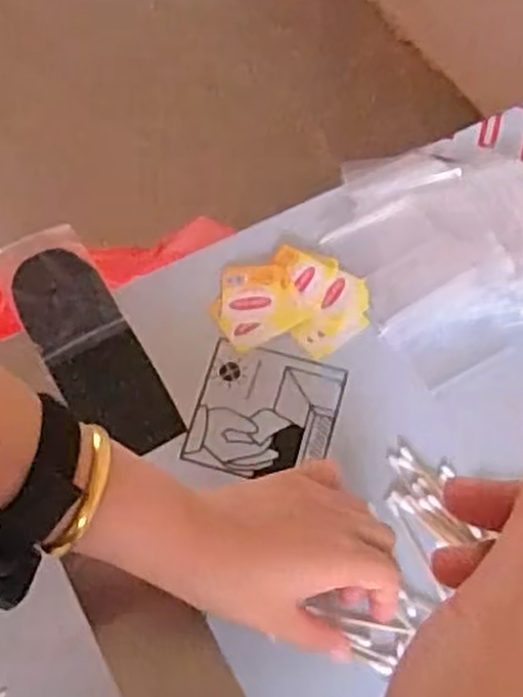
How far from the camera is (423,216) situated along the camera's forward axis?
59.7 centimetres

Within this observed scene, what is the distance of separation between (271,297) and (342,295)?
4.9 centimetres

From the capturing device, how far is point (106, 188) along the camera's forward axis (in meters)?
1.187

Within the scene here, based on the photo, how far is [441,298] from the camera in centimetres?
56.6

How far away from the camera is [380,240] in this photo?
1.942 feet

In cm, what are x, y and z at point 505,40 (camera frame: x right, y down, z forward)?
(37.1, -46.8, 133.3)

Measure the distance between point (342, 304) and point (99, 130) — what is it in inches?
30.26

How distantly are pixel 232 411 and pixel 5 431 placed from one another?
21.5 centimetres

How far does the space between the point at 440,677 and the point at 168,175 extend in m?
1.106

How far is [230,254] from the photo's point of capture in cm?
57.7

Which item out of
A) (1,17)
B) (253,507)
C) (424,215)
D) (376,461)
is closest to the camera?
(253,507)

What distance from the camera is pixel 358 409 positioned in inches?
21.14

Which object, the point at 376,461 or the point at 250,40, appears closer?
the point at 376,461

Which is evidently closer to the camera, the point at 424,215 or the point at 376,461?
the point at 376,461

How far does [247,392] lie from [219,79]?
887 millimetres

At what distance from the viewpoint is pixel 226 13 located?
4.584 ft

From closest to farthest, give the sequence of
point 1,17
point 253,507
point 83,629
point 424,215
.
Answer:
point 253,507, point 424,215, point 83,629, point 1,17

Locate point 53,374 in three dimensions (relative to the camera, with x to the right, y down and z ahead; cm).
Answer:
(-13.6, 1.7, 52.6)

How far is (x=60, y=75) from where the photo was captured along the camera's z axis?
130.7 centimetres

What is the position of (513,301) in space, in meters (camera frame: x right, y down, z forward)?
(0.169, -0.030, 0.566)

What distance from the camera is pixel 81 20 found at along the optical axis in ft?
4.516

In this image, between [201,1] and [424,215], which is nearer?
[424,215]

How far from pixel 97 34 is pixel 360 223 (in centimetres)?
94.0
